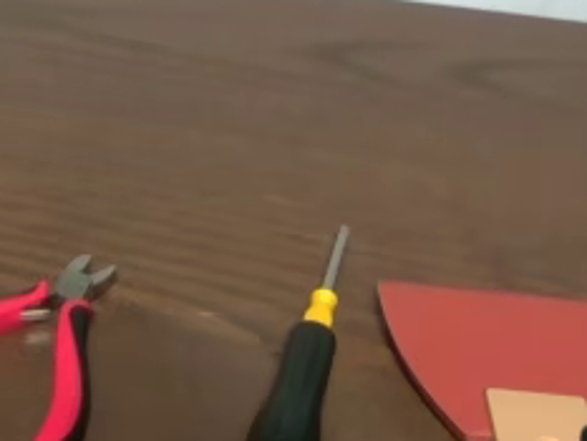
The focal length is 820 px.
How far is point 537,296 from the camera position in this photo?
0.364 m

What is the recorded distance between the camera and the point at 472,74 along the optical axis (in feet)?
1.685

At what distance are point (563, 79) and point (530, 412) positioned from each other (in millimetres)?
282

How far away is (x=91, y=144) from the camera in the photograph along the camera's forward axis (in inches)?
16.44

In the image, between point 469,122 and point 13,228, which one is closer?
point 13,228

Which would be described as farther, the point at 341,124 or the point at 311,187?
the point at 341,124

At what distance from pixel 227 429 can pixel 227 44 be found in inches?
11.62

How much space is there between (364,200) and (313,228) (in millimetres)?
36

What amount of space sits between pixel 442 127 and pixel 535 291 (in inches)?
5.03

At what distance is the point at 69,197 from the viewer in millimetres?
381

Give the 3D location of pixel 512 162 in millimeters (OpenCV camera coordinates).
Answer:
(112, -31, 442)

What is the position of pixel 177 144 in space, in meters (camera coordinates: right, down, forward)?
(-0.062, -0.040, 0.425)

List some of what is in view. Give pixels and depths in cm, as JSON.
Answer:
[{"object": "pliers", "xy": [71, 371], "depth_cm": 28.3}]

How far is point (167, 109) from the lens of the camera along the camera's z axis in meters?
0.452

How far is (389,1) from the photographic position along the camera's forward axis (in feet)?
1.934

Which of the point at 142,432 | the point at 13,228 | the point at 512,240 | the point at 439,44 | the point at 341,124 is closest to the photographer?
the point at 142,432

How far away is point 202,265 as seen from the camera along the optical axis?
353 mm

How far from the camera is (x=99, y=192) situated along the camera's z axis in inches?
15.16
